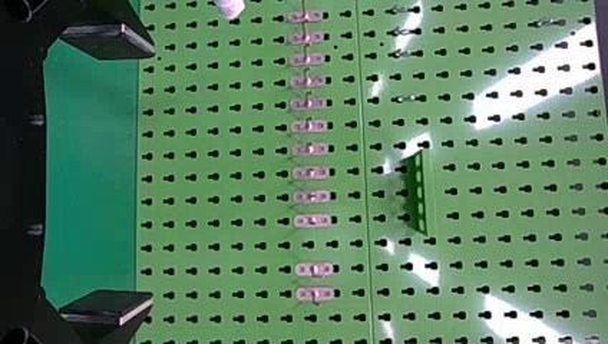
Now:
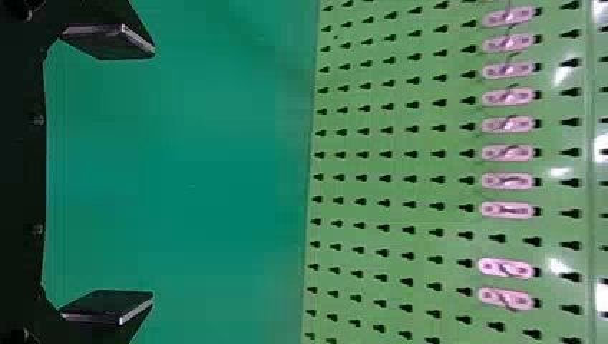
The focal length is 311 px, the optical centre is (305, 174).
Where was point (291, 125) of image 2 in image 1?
[108, 151]
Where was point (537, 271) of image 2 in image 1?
[336, 268]
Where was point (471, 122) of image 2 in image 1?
[283, 147]
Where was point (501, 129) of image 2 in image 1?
[306, 153]
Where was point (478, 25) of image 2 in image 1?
[286, 62]
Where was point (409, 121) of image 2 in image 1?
[232, 144]
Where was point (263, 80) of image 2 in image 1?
[63, 106]
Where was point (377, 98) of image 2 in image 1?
[203, 122]
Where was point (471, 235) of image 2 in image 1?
[288, 245]
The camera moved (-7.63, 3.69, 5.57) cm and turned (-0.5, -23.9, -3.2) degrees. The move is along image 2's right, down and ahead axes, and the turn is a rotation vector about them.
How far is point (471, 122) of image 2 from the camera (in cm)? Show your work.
Match in image 1: (283, 147)
Lens distortion: small
Without the rotation = (283, 147) rotated by (0.5, 23.9, 3.2) degrees = (419, 145)
Shift in x = 419 - 471 = -52 px
Pixels from centre = 419 - 305 = 114 px
Depth = (focal length * move right - pixels from centre * move ahead) / shift = (311 * (-7.63) - 114 * 5.57) / (-52) = (-2372.93 - 634.98) / (-52) = -3007.91 / (-52) = 57.8 cm
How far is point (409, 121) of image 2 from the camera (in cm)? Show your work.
Match in image 1: (232, 144)
Lens distortion: small
Without the rotation = (232, 144) rotated by (0.5, 23.9, 3.2) degrees = (366, 141)
Shift in x = 366 - 409 = -43 px
Pixels from centre = 366 - 305 = 61 px
Depth = (focal length * move right - pixels from centre * move ahead) / shift = (311 * (-7.63) - 61 * 5.57) / (-43) = (-2372.93 - 339.77) / (-43) = -2712.7 / (-43) = 63.1 cm
